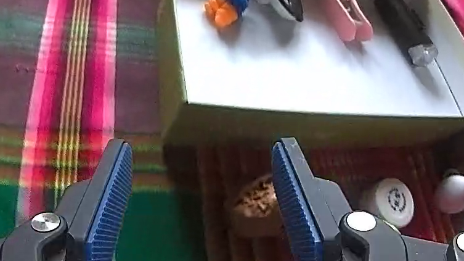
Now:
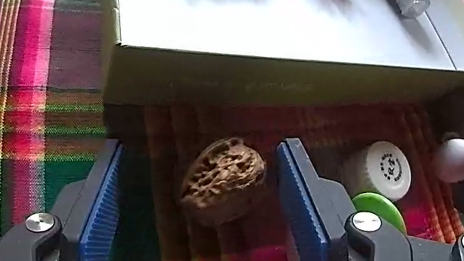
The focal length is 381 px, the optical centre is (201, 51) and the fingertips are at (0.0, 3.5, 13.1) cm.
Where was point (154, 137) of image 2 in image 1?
[205, 175]
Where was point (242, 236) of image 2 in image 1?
[275, 255]
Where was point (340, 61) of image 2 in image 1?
[358, 112]
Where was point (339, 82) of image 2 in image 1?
[357, 128]
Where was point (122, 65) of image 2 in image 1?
[177, 111]
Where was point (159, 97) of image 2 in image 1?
[209, 139]
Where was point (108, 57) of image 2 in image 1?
[166, 104]
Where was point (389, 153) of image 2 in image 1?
[395, 188]
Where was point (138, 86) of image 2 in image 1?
[191, 129]
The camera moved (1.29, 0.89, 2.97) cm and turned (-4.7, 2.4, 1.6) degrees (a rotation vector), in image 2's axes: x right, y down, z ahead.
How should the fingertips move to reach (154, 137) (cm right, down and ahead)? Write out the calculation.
In image 1: (205, 175)
Lens distortion: small
With the camera's turn undone = (205, 175) rotated by (4.7, -2.4, -1.6) degrees = (192, 141)
Shift in x = 192 − 154 = 38 px
Pixels from centre = 192 − 201 = -9 px
Depth = (focal length × move right − pixels from centre × move ahead) / shift = (381 × 1.29 − (-9) × 2.97) / 38 = (491.49 − (-26.73)) / 38 = 518.22 / 38 = 13.6 cm
Right of the camera = (x − centre x) × depth / focal length = (154 − 201) × 13.6 / 381 = -1.7 cm
Down from the camera = (y − centre y) × depth / focal length = (137 − 51) × 13.6 / 381 = 3.1 cm
Offset = (right, down, depth) − fingertips = (-1.7, 3.1, 13.6) − (0.0, 3.5, 13.1) = (-1.7, -0.4, 0.5) cm
Would the fingertips close on that exact spot? maybe
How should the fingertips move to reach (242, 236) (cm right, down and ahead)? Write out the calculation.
In image 1: (275, 255)
Lens distortion: too large to triangulate
Depth ≈ 12.4 cm
Right of the camera ≈ 1.5 cm
Down from the camera ≈ 6.6 cm
Offset = (right, down, depth) − fingertips = (1.5, 6.6, 12.4) − (0.0, 3.5, 13.1) = (1.5, 3.1, -0.7) cm
Would the fingertips close on that exact spot? no
